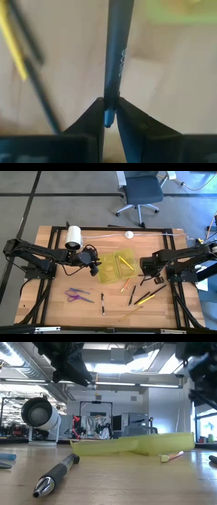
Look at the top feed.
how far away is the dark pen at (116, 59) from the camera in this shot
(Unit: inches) It's roughly 3in from the lens.
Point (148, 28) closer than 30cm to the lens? yes
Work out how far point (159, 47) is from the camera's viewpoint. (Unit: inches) Depth: 7in.
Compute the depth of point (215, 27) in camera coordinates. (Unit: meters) Roughly 0.17m.
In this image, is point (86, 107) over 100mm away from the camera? yes
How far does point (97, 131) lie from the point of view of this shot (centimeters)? 6cm from the camera.
